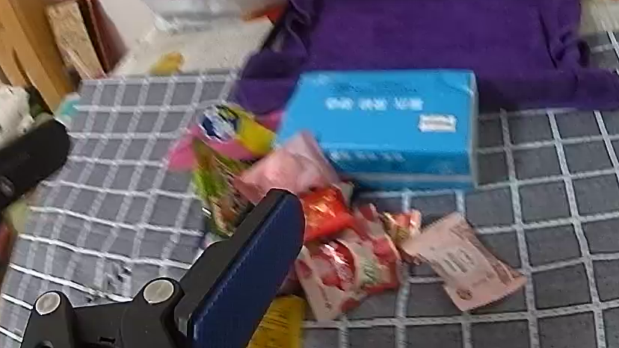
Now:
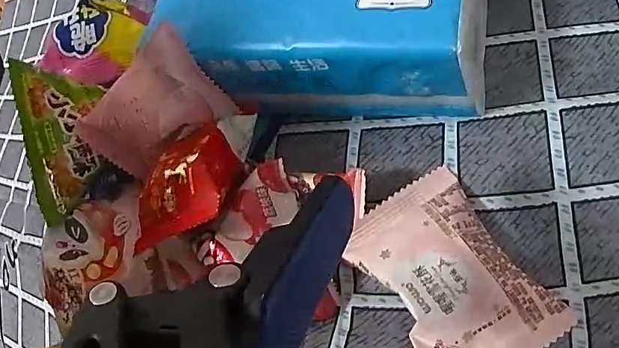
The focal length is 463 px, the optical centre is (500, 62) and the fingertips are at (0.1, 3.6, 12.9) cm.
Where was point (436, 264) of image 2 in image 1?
[458, 251]
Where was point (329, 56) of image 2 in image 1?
[404, 153]
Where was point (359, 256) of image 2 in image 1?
[418, 250]
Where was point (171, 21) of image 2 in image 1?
[304, 129]
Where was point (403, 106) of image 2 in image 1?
[434, 182]
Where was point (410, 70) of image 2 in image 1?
[445, 161]
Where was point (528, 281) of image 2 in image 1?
[503, 262]
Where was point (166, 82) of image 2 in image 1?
[302, 162]
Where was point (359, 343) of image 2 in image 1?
[415, 297]
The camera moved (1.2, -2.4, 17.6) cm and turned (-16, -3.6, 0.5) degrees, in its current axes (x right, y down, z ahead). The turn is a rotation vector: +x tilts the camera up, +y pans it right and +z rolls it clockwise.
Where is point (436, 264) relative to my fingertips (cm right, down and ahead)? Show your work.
Match in image 1: (458, 251)
Lens distortion: noticeable, but triangulation still works here
Without the rotation = (458, 251) rotated by (16, 3.6, -0.5) degrees = (490, 112)
Shift in y = 112 - 264 = -152 px
Pixels from centre = 112 - 62 = 50 px
Depth = (focal length * move down - pixels from centre * move ahead) / shift = (463 * (-2.4) - 50 * 17.6) / (-152) = (-1111.2 - 880) / (-152) = -1991.2 / (-152) = 13.1 cm
Right of the camera: about -2.0 cm
Down from the camera: about 6.2 cm
From the fingertips = (right, down, depth) - fingertips = (-2.0, 6.2, 13.1) - (0.1, 3.6, 12.9) = (-2.1, 2.6, 0.2) cm
Would closing now pinch that exact spot? no
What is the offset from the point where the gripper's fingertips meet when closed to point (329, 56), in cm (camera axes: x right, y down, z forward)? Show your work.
Match in image 1: (404, 153)
Lens distortion: small
Without the rotation = (404, 153) rotated by (16, 3.6, -0.5) degrees = (436, 23)
Shift in x = 436 - 329 = 107 px
Pixels from centre = 436 - 500 = -64 px
Depth = (focal length * move right - pixels from centre * move ahead) / shift = (463 * 1.2 - (-64) * 17.6) / 107 = (555.6 - (-1126.4)) / 107 = 1682 / 107 = 15.7 cm
Right of the camera: about -6.1 cm
Down from the camera: about -0.2 cm
From the fingertips = (right, down, depth) - fingertips = (-6.1, -0.2, 15.7) - (0.1, 3.6, 12.9) = (-6.2, -3.8, 2.8) cm
Would closing now pinch that exact spot? no
